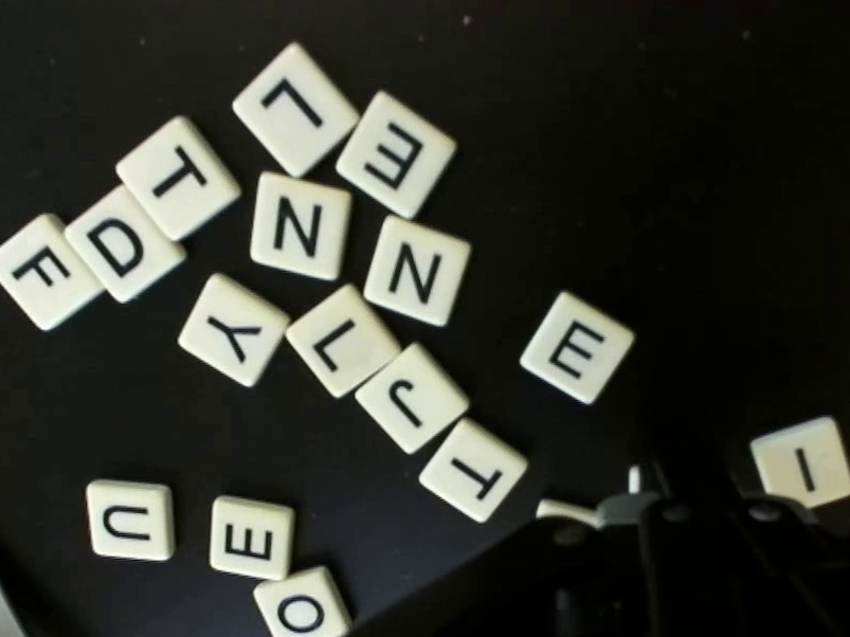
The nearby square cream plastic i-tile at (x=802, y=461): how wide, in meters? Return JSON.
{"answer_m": 0.020}
